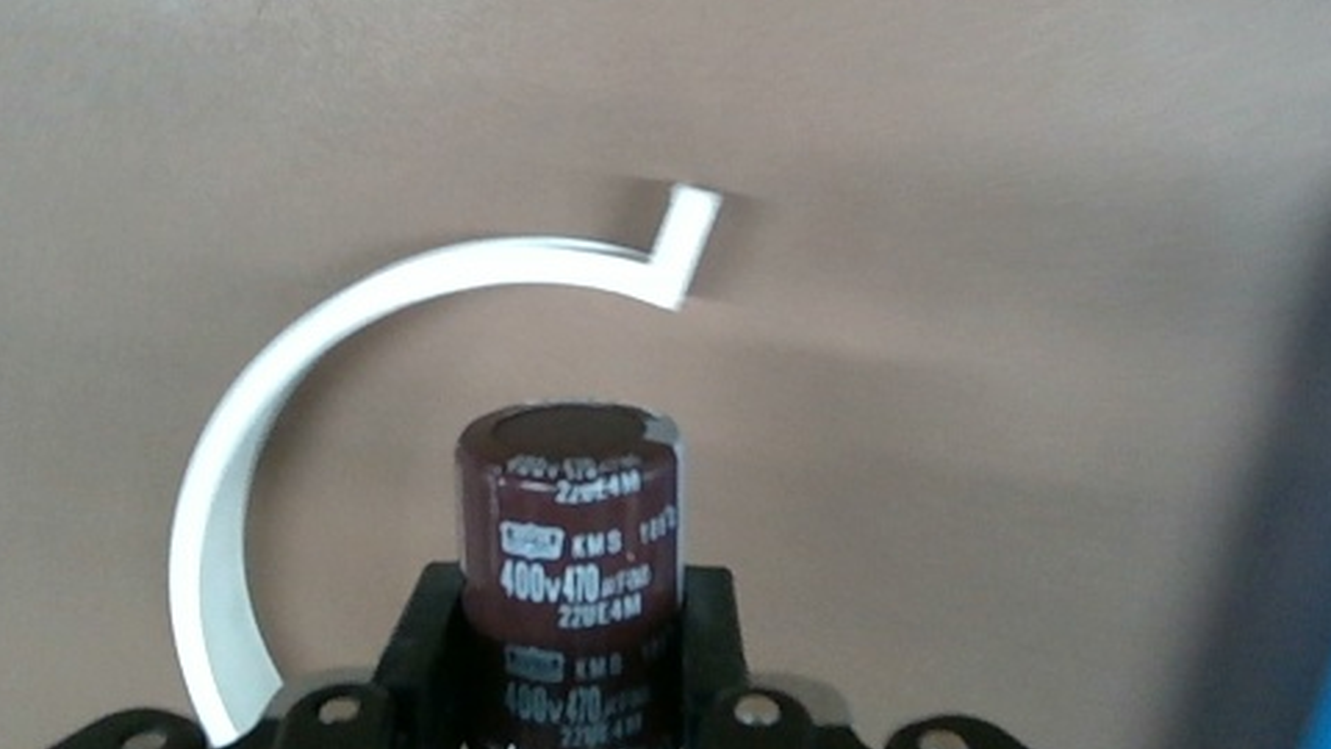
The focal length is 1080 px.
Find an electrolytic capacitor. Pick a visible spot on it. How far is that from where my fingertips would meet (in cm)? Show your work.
Where the fingertips would meet: pixel (573, 665), depth ≈ 16.4 cm
Electrolytic capacitor: pixel (569, 595), depth ≈ 12.9 cm
Ahead = object depth - fingertip depth = 12.9 - 16.4 = -3.5 cm
Right of the fingertips ≈ 0.2 cm
Down from the fingertips ≈ -2.2 cm
Straight-line distance = √(ahead² + right² + down²) = √((-3.5)² + 0.2² + (-2.2)²) = 4.1 cm
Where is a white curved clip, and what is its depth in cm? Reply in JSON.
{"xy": [234, 442], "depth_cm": 23.1}
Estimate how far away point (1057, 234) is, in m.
0.239
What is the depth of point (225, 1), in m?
0.238
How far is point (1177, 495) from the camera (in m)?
0.249
